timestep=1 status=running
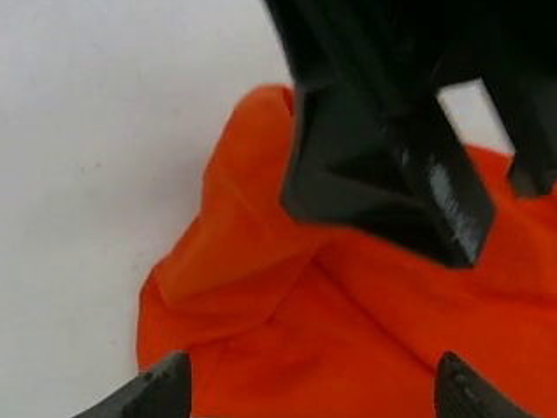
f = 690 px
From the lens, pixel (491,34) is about 14.5 cm away.
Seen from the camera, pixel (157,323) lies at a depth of 35.4 cm.
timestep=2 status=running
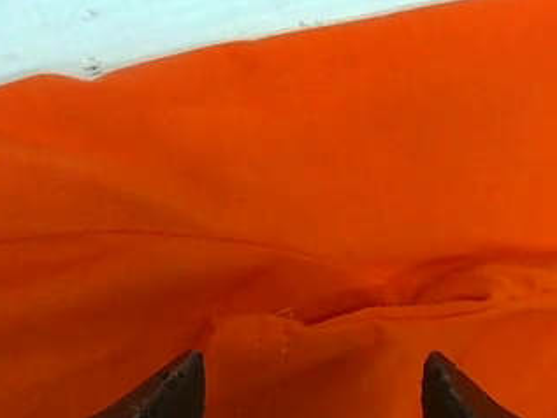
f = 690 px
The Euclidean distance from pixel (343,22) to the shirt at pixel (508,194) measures 6.8 cm.
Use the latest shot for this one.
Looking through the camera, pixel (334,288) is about 18.6 cm away.
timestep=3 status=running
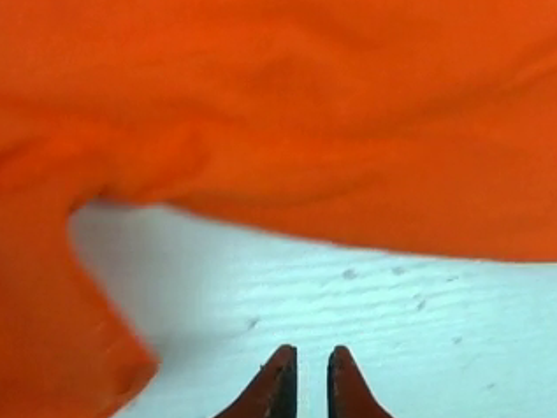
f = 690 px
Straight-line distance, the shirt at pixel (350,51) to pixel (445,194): 5.7 cm.
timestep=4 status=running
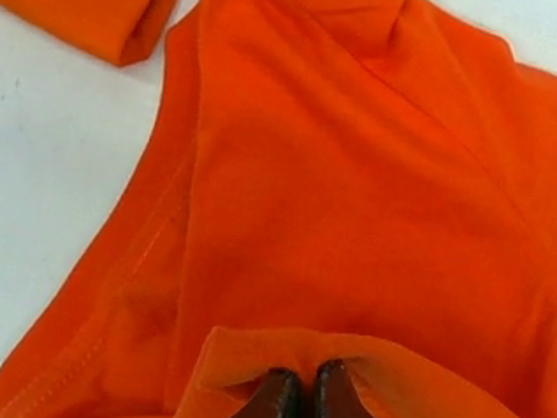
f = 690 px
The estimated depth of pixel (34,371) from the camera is 29.2 cm.
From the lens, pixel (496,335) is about 25.3 cm away.
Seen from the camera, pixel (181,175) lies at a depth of 28.3 cm.
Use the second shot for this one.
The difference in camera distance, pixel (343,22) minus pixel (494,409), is 9.1 cm.
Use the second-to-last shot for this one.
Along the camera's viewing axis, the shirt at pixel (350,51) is 22.1 cm out.
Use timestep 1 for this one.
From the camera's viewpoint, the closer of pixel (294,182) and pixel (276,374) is pixel (294,182).
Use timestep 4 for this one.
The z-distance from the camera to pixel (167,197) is 28.3 cm.
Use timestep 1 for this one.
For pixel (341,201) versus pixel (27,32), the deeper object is pixel (27,32).
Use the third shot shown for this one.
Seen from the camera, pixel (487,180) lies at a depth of 23.5 cm.
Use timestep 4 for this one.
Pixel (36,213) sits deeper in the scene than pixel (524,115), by 4.7 cm.
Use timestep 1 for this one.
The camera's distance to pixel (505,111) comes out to 15.7 cm.
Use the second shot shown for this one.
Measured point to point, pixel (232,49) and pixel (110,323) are 7.9 cm apart.
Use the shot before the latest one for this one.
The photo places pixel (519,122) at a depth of 23.6 cm.
